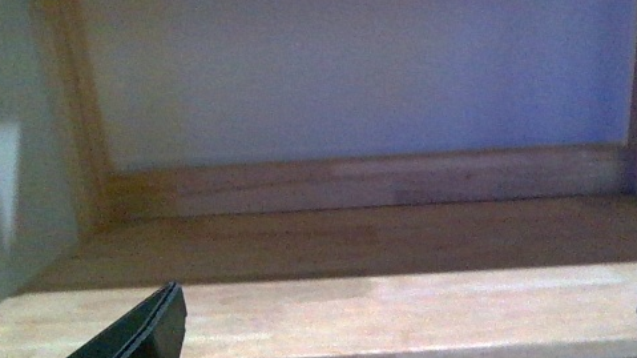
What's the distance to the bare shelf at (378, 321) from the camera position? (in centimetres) 39.3
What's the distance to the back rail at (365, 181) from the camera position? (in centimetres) 61.7
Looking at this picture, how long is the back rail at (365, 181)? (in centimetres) 60.6
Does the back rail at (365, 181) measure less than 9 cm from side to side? Yes.
